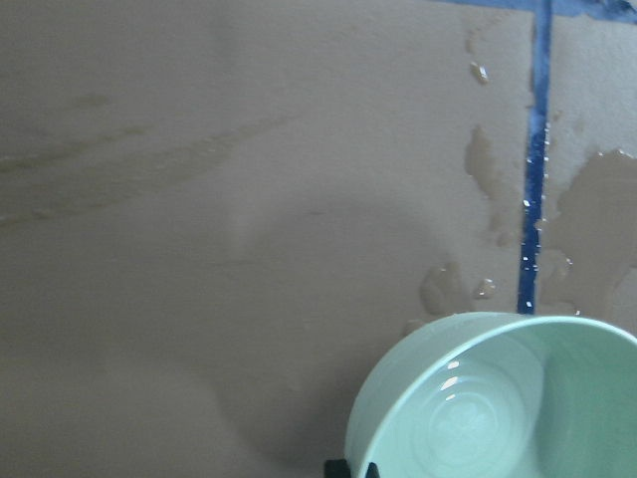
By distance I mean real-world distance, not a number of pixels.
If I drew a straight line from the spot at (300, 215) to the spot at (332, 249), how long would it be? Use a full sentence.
distance from the spot at (300, 215) to the spot at (332, 249) is roughly 2.0 centimeters
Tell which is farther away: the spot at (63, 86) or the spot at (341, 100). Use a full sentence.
Between the spot at (63, 86) and the spot at (341, 100), the more distant from the lens is the spot at (341, 100).
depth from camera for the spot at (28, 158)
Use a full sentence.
The depth at the spot at (28, 158) is 15.9 centimeters.
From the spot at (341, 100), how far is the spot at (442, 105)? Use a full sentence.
The spot at (442, 105) lies at a distance from the spot at (341, 100) of about 4.6 centimeters.
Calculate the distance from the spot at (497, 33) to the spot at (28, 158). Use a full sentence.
The estimated distance from the spot at (28, 158) to the spot at (497, 33) is 19.4 centimeters.
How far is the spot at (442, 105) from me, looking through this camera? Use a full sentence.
The picture puts the spot at (442, 105) at a depth of 19.9 centimeters.
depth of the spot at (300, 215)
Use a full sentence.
The camera is separated from the spot at (300, 215) by 18.8 centimeters.
